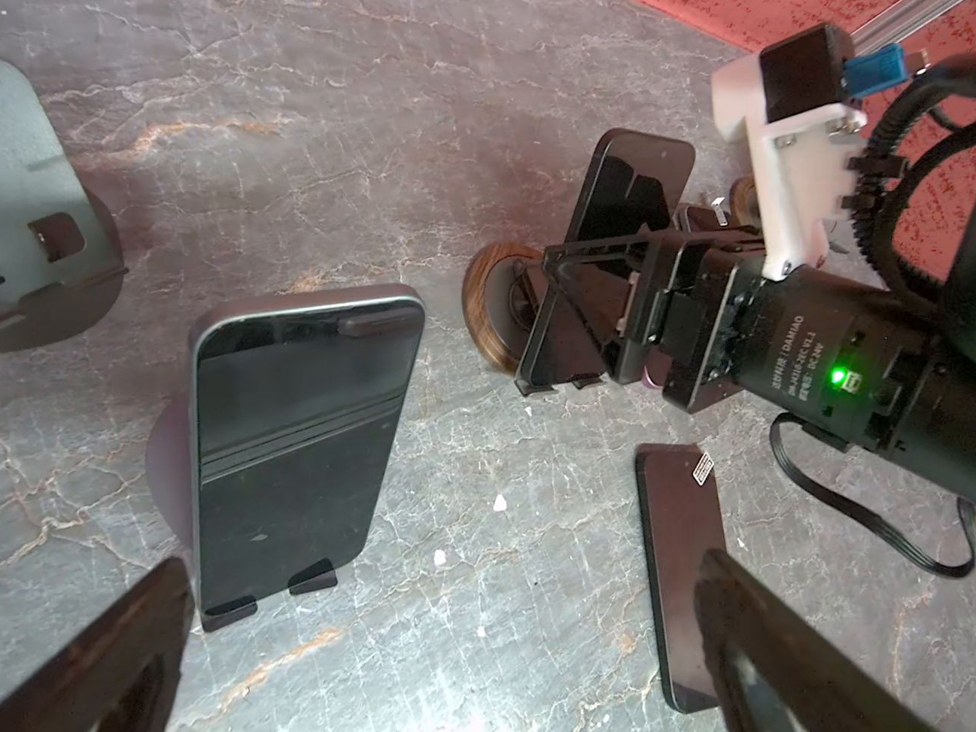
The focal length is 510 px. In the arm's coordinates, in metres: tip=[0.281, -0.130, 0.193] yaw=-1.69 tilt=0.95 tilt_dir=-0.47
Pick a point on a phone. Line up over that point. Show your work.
Phone: at (301, 369)
Where the gripper would land: (290, 554)
Offset right in the picture ≈ -0.018 m, ignoring height (the point only appears right of the landing spot because of the viewpoint)
Offset up in the picture ≈ 0.050 m
Picture right, in the arm's axes = (cos(yaw), sin(yaw)) = (cos(-1.69), sin(-1.69)) = (-0.119, -0.993)
Picture up, in the arm's axes = (-sin(yaw), cos(yaw)) = (0.993, -0.119)
Move = offset right × picture right + offset up × picture up = -0.018 × (-0.119, -0.993) + 0.050 × (0.993, -0.119) = (0.052, 0.012) m
New position = tip + move = (0.281, -0.130) + (0.052, 0.012) = (0.333, -0.118) m
Distance to move = √(0.052² + 0.012²) = 0.053 m
Lined up before the move (within 0.02 m)? 0.053 ≥ 0.02, so no
